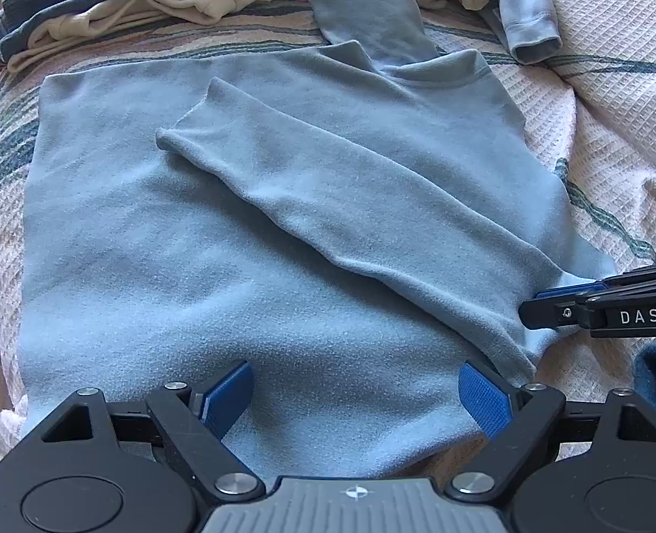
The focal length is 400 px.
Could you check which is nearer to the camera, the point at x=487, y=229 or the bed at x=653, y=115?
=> the point at x=487, y=229
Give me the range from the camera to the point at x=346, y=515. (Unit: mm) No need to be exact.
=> about 52 millimetres
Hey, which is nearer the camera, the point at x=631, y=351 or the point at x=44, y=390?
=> the point at x=44, y=390
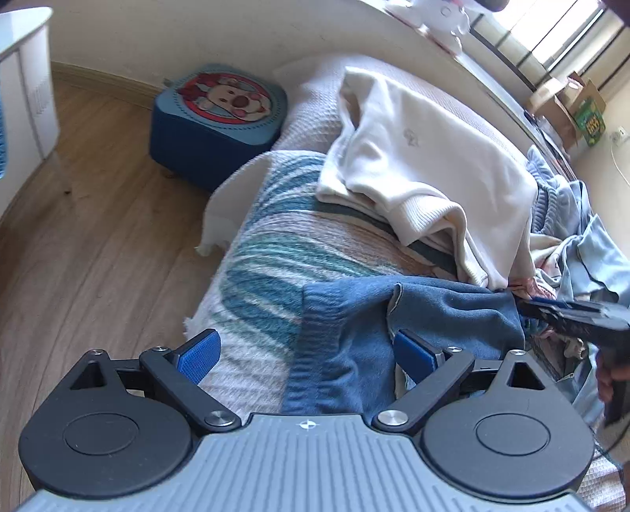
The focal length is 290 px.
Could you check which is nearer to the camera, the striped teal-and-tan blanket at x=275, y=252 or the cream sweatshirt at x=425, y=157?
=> the striped teal-and-tan blanket
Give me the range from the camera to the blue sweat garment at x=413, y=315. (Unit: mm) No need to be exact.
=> about 208 millimetres
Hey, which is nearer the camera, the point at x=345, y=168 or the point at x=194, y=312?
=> the point at x=345, y=168
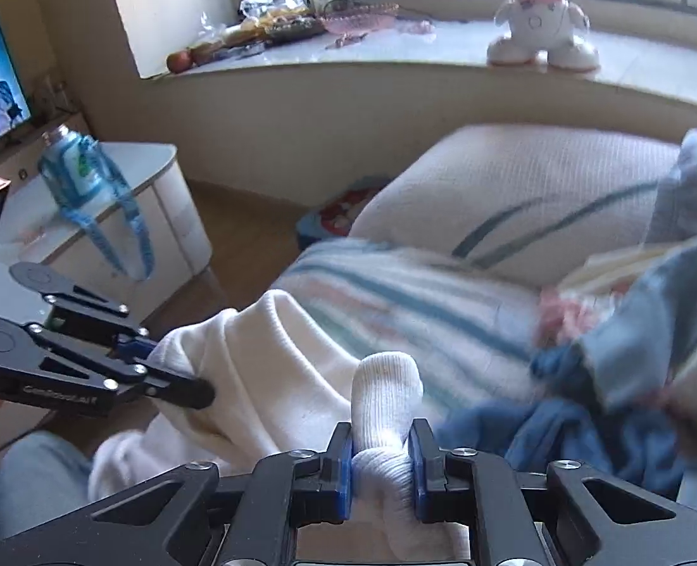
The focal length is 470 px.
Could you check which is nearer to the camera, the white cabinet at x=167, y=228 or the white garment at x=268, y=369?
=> the white garment
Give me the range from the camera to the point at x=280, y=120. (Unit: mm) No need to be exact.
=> about 1179 millimetres
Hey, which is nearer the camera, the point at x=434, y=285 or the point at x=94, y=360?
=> the point at x=94, y=360
